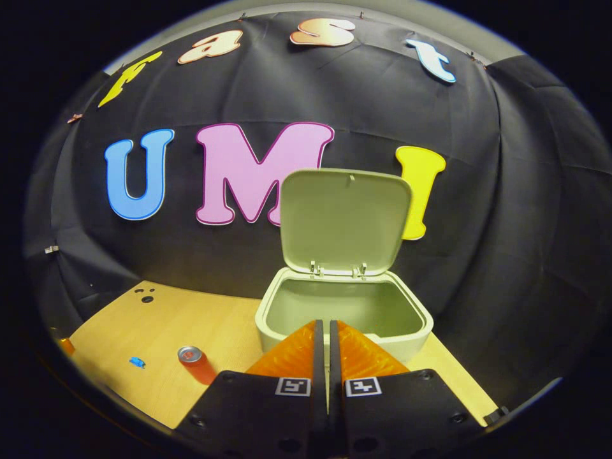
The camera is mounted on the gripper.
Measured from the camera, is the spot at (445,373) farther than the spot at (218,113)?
nope
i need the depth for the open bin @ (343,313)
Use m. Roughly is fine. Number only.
0.33
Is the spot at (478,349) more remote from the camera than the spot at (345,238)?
yep
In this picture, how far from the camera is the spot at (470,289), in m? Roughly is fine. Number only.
0.56
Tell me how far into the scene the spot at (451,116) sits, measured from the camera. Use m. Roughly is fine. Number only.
0.41
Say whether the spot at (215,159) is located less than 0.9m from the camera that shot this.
yep
